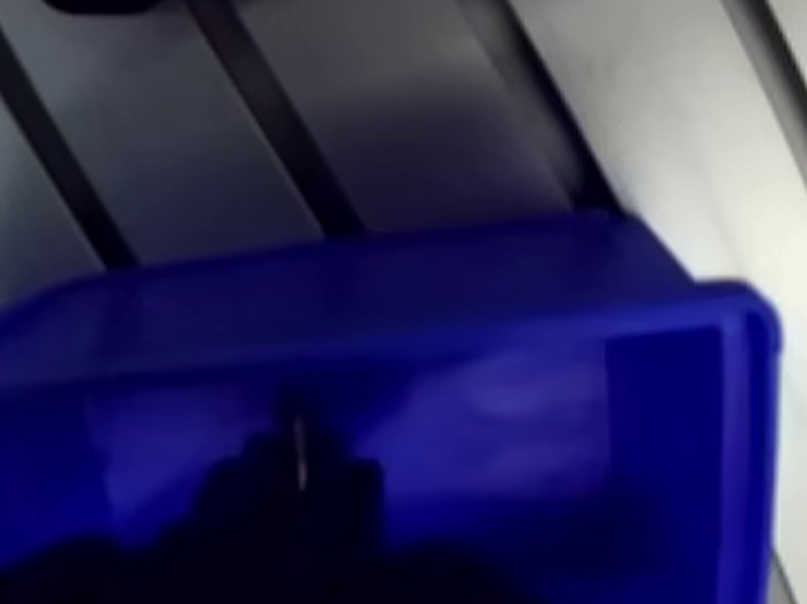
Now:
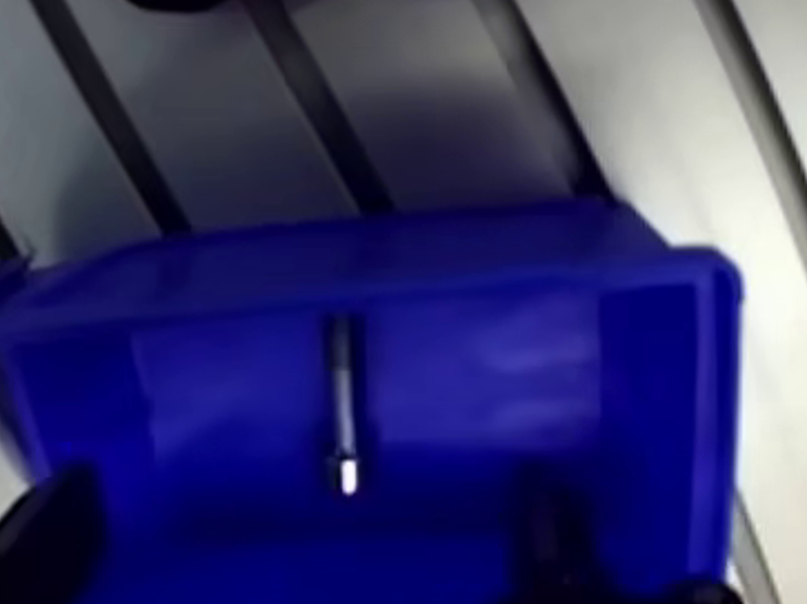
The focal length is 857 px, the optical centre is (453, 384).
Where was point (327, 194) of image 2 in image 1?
[288, 218]
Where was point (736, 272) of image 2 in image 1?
[772, 313]
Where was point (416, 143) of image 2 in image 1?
[388, 154]
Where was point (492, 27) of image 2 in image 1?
[472, 14]
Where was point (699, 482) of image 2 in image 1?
[729, 564]
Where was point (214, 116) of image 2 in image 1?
[157, 133]
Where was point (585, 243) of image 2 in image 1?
[586, 276]
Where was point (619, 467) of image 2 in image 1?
[635, 522]
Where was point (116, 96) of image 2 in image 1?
[50, 115]
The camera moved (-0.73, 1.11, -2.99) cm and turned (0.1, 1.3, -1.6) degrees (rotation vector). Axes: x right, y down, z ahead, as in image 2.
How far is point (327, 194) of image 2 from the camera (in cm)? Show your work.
In image 1: (288, 218)
Lens distortion: small
Corrected for the turn = (288, 218) rotated by (-0.1, -1.3, 1.6) degrees = (273, 214)
Shift in x = 273 - 327 = -54 px
Pixels from centre = 273 - 453 = -180 px
Depth = (focal length × move right - pixels from centre × move ahead) / shift = (857 × (-0.73) - (-180) × (-2.99)) / (-54) = (-625.61 - 538.2) / (-54) = -1163.81 / (-54) = 21.6 cm
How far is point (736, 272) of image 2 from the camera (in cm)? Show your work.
In image 1: (772, 313)
Lens distortion: too large to triangulate
Depth by eye ≈ 13.8 cm
